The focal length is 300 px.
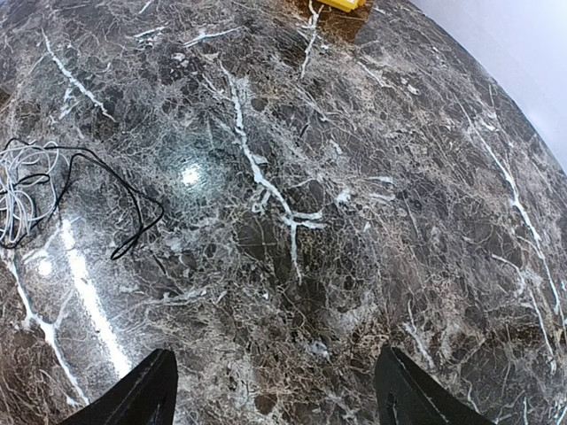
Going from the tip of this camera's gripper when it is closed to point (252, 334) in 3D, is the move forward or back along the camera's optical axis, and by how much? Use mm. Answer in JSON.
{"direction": "forward", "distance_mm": 108}

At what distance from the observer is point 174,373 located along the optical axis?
9.3 centimetres

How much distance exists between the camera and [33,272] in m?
0.198

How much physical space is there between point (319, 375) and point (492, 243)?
0.202 meters

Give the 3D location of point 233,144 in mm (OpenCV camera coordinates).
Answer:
(-35, -58, 251)

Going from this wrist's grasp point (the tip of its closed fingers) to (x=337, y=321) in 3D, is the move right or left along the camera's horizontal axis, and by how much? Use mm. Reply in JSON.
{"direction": "right", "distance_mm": 45}

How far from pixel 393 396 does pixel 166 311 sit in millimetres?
168

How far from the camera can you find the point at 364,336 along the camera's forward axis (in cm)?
20.6

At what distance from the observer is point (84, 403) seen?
16.9cm

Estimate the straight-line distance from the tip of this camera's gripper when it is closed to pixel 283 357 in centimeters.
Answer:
11.5

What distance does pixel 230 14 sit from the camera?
31.5cm

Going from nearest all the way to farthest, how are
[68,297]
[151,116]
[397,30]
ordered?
[68,297], [151,116], [397,30]

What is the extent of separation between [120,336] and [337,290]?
0.165 m

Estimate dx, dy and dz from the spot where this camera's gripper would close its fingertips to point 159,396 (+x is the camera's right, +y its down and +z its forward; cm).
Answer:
(-3.7, 0.6, -1.4)

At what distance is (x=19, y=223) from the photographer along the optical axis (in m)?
0.210

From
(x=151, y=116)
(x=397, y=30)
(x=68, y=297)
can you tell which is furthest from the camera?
(x=397, y=30)

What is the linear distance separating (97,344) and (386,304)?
223mm

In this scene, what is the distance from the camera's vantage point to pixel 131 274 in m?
0.207

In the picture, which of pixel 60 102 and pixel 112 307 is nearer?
pixel 112 307

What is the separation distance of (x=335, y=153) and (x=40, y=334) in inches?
11.58

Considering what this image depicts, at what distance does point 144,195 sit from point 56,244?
9.1 centimetres

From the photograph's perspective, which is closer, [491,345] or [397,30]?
[491,345]

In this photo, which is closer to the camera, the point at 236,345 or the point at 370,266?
the point at 236,345

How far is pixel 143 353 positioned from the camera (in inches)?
7.44

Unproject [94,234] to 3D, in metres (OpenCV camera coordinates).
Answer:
(-0.145, 0.017, 0.215)

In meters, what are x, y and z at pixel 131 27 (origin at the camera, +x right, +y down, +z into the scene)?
(-0.179, -0.232, 0.301)

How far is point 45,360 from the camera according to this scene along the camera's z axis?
0.175 m
